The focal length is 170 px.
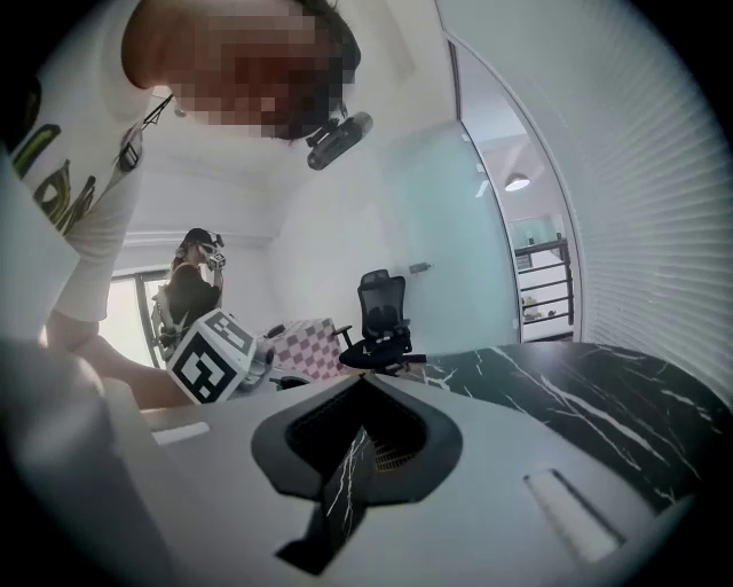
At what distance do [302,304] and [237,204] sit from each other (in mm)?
1906

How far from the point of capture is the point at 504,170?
4.288 ft

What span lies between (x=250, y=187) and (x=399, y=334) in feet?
10.679

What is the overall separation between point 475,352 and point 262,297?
287.6 cm

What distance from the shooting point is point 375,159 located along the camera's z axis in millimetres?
1648

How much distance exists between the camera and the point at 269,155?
2.164m

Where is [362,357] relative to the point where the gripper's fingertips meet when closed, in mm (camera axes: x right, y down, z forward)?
(-30, 472, 1213)

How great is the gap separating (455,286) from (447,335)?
1.611ft

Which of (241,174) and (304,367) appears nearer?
(304,367)

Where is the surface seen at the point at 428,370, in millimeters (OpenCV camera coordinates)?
(186, 241, 478)

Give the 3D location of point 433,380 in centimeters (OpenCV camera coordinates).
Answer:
(18.1, 24.4, 42.6)

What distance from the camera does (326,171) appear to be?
194.7 centimetres

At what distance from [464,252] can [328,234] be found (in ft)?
5.020

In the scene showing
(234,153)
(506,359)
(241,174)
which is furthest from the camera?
(241,174)

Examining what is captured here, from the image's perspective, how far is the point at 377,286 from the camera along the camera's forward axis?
1734 mm

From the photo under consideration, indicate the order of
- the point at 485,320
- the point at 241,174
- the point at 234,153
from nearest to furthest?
the point at 485,320
the point at 234,153
the point at 241,174

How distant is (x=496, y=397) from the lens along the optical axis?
0.930 ft

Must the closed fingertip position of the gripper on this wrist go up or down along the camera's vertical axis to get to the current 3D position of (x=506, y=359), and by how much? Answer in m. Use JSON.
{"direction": "down", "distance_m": 0.138}

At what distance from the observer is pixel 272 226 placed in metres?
2.521

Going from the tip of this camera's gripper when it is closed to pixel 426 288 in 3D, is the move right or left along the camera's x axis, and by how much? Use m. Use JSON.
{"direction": "right", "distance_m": 0.580}

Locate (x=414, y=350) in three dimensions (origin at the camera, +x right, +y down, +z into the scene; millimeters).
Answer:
(499, 633, 1755)

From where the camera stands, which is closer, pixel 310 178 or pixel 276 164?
pixel 310 178

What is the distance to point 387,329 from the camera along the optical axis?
1683 millimetres

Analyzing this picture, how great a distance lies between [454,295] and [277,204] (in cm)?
279.9

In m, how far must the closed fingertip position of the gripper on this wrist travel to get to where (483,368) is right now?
0.461

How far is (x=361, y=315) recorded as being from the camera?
197.3 cm

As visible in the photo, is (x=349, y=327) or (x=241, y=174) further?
(x=241, y=174)
